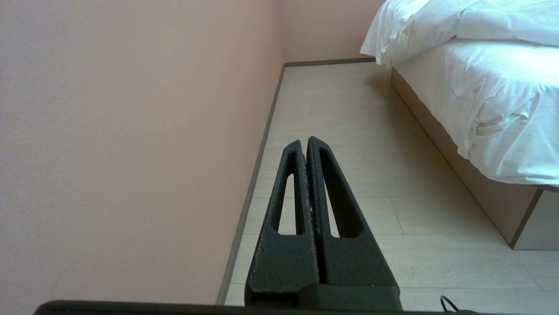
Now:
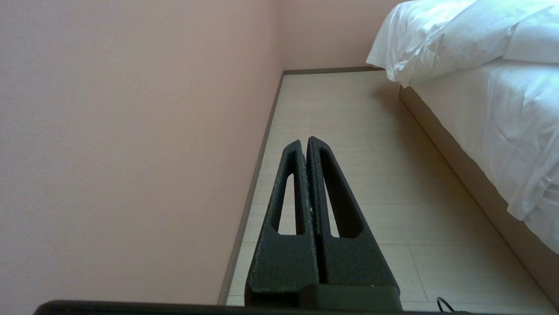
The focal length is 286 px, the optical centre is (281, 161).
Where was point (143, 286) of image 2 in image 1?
[191, 192]
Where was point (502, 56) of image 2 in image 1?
[455, 35]
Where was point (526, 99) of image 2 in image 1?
[468, 65]
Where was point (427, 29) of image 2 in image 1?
[405, 19]
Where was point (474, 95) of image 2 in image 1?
[437, 68]
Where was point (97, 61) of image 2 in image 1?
[167, 32]
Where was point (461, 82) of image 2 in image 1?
[429, 59]
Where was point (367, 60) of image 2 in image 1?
[361, 50]
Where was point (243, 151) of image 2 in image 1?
[252, 124]
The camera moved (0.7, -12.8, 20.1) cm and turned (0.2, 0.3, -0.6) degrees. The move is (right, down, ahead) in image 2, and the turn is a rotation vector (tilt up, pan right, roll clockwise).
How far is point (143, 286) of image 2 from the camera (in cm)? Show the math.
Same point in image 1: (191, 192)
Lens distortion: small
Without the rotation = (191, 192) rotated by (-0.2, -0.3, 0.6) degrees = (189, 192)
Shift in y = 192 - 286 = -94 px
Pixels from centre = 192 - 161 = 31 px
Depth = (focal length × move down - pixels from centre × move ahead) / shift = (286 × (-12.8) - 31 × 20.1) / (-94) = (-3660.8 - 623.1) / (-94) = -4283.9 / (-94) = 45.6 cm
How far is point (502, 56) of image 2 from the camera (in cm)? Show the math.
Same point in image 1: (455, 35)
Lens distortion: small
Without the rotation = (455, 35) rotated by (-0.2, -0.3, 0.6) degrees = (454, 38)
Shift in x = 454 - 502 = -48 px
Pixels from centre = 454 - 281 = 173 px
Depth = (focal length × move right - pixels from centre × move ahead) / shift = (286 × 0.7 - 173 × 20.1) / (-48) = (200.2 - 3477.3) / (-48) = -3277.1 / (-48) = 68.3 cm
